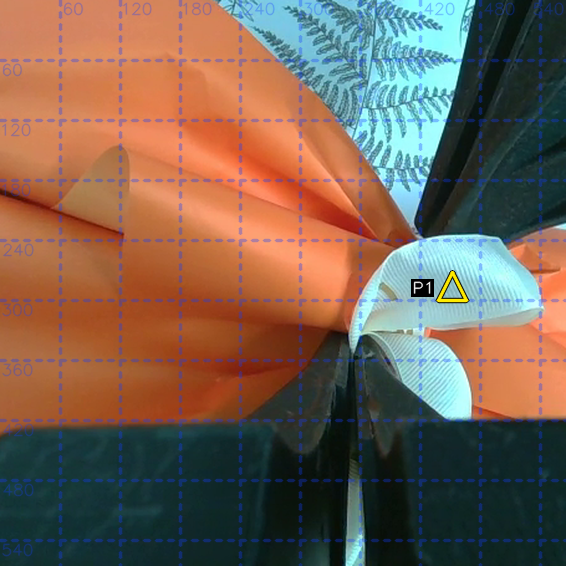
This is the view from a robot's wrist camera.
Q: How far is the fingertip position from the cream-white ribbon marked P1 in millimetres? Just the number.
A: 42
